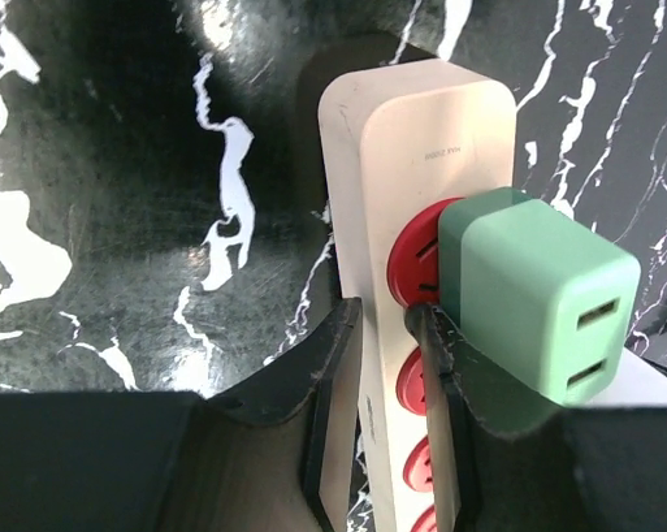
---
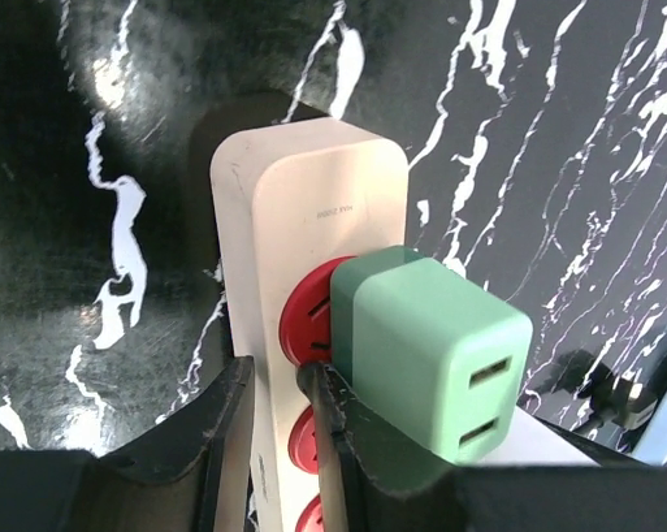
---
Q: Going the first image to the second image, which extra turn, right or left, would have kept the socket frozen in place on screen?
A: left
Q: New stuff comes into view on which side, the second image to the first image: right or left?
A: left
